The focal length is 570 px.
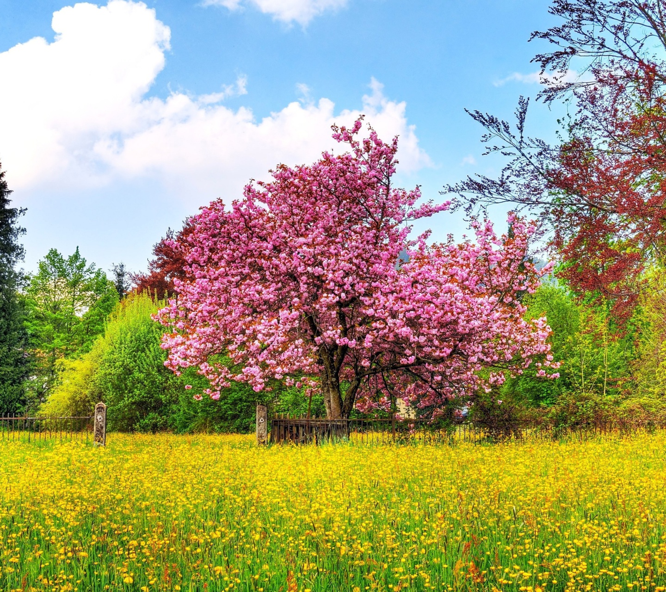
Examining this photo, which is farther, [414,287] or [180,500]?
[414,287]

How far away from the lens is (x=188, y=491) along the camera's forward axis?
7.81m

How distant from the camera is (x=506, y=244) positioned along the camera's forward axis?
17031mm

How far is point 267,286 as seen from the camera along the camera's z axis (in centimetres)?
1631

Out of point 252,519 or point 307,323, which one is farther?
point 307,323

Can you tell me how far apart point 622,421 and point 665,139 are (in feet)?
35.8

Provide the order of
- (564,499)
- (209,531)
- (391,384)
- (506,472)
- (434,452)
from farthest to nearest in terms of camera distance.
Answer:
1. (391,384)
2. (434,452)
3. (506,472)
4. (564,499)
5. (209,531)

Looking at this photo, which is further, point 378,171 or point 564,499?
point 378,171

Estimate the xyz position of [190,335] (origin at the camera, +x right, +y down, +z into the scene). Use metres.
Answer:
(-4.26, 1.17, 17.22)

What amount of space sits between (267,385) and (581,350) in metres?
13.1

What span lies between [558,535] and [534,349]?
39.2ft

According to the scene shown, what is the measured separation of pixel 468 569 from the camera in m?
5.01

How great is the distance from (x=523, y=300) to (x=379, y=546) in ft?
96.0

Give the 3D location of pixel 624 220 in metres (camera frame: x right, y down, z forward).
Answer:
(5.61, -1.46, 11.09)

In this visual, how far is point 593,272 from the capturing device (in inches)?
456

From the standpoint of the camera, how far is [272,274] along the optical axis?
1631 cm

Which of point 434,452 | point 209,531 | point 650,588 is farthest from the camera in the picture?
point 434,452

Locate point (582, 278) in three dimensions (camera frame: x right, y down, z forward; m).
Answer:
(5.05, -0.36, 11.66)

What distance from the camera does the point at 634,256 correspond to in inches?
449

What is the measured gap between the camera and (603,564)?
17.2ft

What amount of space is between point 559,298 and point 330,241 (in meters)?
17.5

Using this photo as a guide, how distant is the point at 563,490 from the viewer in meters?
7.78

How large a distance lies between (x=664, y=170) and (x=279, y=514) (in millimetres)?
9768
